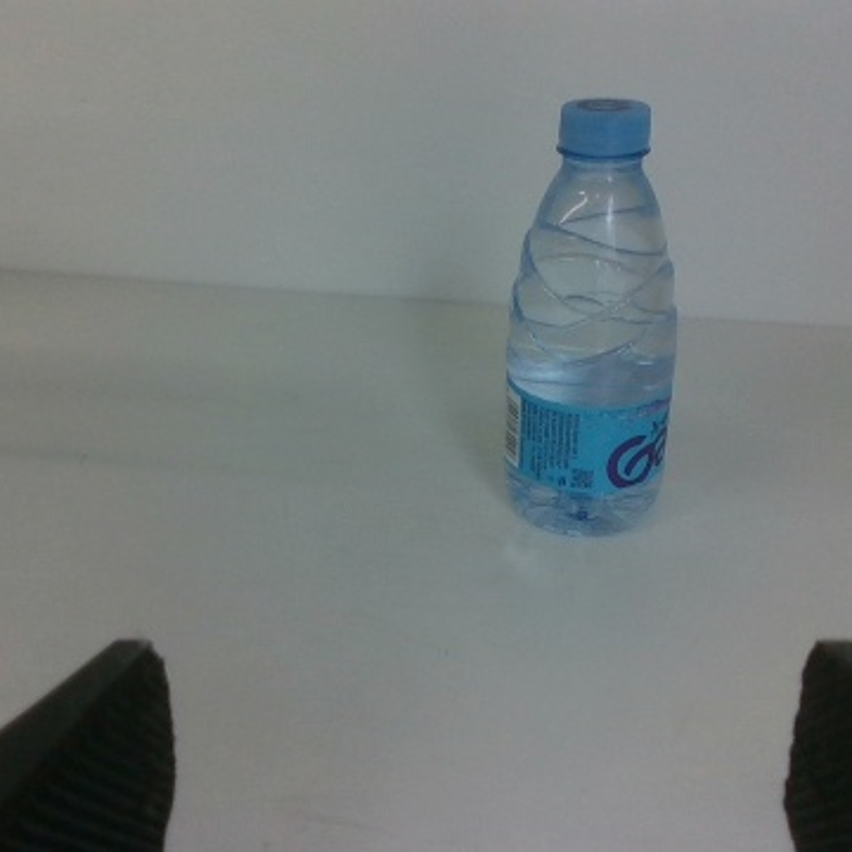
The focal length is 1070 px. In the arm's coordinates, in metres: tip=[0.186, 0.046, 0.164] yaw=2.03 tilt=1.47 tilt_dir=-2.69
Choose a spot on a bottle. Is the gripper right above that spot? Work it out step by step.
Bottle: at (590, 351)
Spot straight below the gripper: below the image
Gap right in the image ≈ 0.051 m
Gap up in the image ≈ 0.268 m
Image right, in the arm's axes = (cos(yaw), sin(yaw)) = (cos(2.03), sin(2.03)) = (-0.443, 0.896)
Image up, in the arm's axes = (-sin(yaw), cos(yaw)) = (-0.896, -0.443)
Move = gap right × image right + gap up × image up = 0.051 × (-0.443, 0.896) + 0.268 × (-0.896, -0.443) = (-0.263, -0.073) m
Goal = tip + move = (0.186, 0.046) + (-0.263, -0.073) = (-0.077, -0.027) m
Length of the move = √((-0.263)² + (-0.073)²) = 0.273 m
Lined up (within 0.02 m)? 0.273 ≥ 0.02, so no
